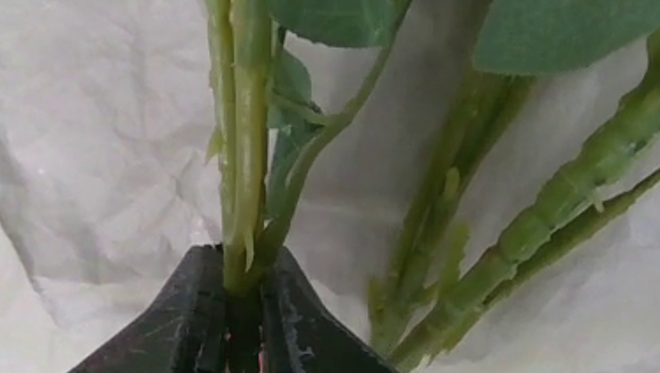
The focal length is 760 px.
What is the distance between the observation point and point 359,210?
151 millimetres

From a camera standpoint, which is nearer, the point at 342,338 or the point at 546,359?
the point at 342,338

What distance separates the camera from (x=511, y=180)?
137 mm

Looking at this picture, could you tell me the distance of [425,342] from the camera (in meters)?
0.143

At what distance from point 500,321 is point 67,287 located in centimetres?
9.4

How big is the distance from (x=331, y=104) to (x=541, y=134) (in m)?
0.038

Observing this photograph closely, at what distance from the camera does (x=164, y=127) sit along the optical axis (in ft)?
0.512

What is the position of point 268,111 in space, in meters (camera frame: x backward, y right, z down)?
(-0.112, -0.009, -0.011)

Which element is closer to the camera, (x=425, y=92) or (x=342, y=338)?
(x=342, y=338)

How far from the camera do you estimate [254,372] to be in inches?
4.94

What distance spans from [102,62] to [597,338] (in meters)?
0.112

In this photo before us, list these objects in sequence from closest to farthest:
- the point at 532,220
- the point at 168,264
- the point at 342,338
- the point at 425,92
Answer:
1. the point at 342,338
2. the point at 532,220
3. the point at 425,92
4. the point at 168,264

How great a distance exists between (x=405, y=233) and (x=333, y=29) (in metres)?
0.053

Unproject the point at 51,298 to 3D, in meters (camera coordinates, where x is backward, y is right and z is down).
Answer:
(-0.170, -0.064, 0.026)

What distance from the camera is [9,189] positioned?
0.164m

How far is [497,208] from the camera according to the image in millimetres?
140

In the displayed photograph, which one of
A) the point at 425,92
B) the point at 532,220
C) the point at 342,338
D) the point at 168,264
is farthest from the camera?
the point at 168,264

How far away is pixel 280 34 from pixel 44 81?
0.075 m

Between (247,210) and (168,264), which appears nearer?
(247,210)

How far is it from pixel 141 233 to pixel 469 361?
73mm

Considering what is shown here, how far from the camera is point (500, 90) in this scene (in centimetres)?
12.8

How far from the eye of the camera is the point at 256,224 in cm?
11.7

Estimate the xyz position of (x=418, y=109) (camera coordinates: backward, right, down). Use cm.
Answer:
(-14.2, 1.6, -1.4)
